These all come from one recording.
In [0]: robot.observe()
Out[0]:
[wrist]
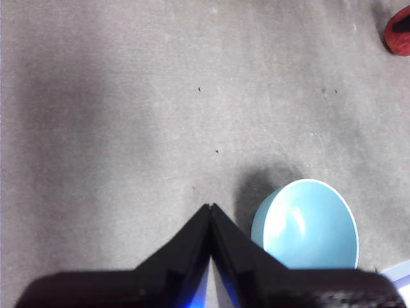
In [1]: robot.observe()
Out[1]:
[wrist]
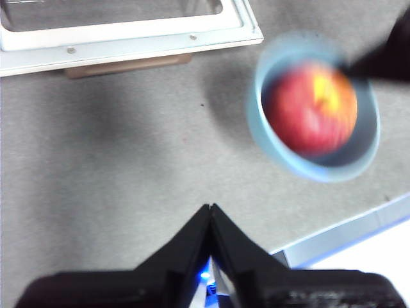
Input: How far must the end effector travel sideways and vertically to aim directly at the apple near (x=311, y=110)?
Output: 9.3 cm right / 1.5 cm up
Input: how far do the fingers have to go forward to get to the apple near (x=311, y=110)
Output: roughly 16.2 cm
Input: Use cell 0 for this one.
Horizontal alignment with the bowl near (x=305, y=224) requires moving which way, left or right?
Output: right
